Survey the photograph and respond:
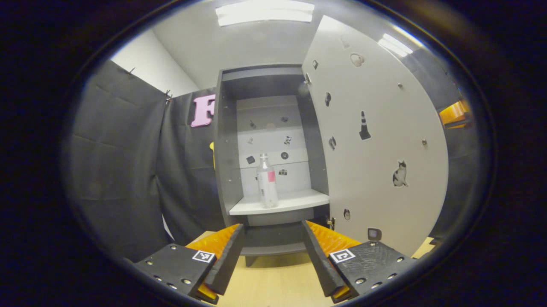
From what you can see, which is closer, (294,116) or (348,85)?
(348,85)

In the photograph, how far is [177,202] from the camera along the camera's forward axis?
2.663 ft

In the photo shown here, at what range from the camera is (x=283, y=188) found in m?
0.708

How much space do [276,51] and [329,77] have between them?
2.142m

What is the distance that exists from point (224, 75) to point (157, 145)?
921mm

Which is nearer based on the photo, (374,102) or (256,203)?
(374,102)

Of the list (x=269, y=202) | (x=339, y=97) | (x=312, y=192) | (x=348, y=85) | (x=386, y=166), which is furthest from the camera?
(x=312, y=192)

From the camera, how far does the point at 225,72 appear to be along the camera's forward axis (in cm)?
49.7

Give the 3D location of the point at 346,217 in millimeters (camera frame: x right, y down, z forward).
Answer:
(202, 197, 297)

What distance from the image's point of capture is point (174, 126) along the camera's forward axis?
0.950 metres

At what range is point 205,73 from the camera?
2010mm

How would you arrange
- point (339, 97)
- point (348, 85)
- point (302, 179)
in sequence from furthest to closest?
point (302, 179)
point (339, 97)
point (348, 85)

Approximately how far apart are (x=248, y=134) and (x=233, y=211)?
0.500 metres

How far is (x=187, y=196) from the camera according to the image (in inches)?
32.89

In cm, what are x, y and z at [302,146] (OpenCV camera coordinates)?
(16.6, -5.4, 74.6)

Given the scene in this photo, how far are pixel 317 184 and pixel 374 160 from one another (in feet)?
1.388

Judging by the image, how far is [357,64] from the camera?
0.171 m

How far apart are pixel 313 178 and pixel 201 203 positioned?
0.800 metres

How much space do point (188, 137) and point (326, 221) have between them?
1095 mm

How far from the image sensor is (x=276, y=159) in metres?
0.737

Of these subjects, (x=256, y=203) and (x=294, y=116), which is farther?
(x=294, y=116)

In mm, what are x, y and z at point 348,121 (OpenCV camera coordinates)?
(174, -85, 268)

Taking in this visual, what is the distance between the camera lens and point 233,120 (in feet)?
2.304
